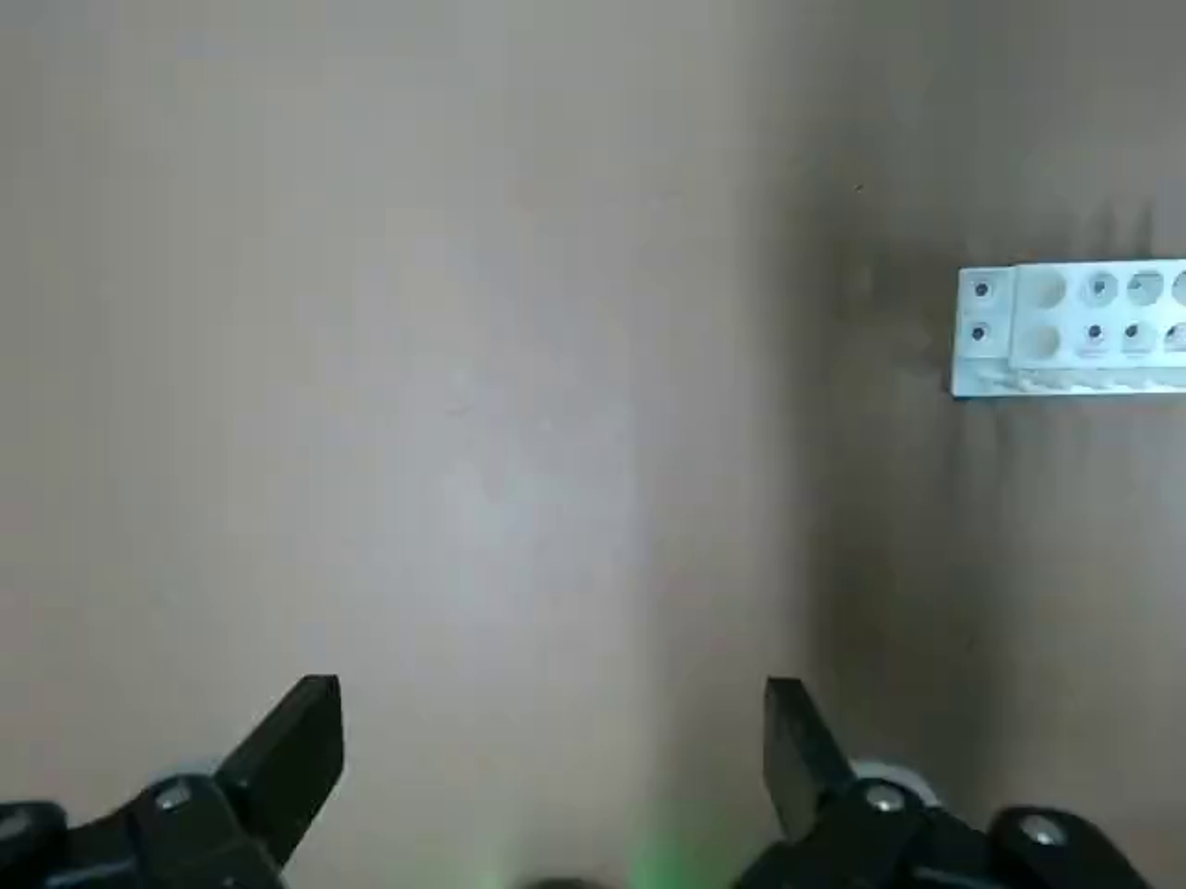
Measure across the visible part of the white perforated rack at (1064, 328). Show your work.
Physical span ≈ 9.6 cm
Opposite edges: (1066, 264), (1069, 394)
Span in the image = √((1069 - 1066)² + (394 - 264)²) = 130 px
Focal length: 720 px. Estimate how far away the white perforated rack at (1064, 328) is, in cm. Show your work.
Depth = focal length · physical span / span in the image = 720 · 9.6 / 130 = 53.2 cm
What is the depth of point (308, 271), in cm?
59.1
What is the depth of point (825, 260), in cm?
56.1
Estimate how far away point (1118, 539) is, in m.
0.595
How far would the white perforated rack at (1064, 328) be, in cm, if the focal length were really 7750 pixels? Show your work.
Depth = focal length · physical span / span in the image = 7750 · 9.6 / 130 = 572.3 cm
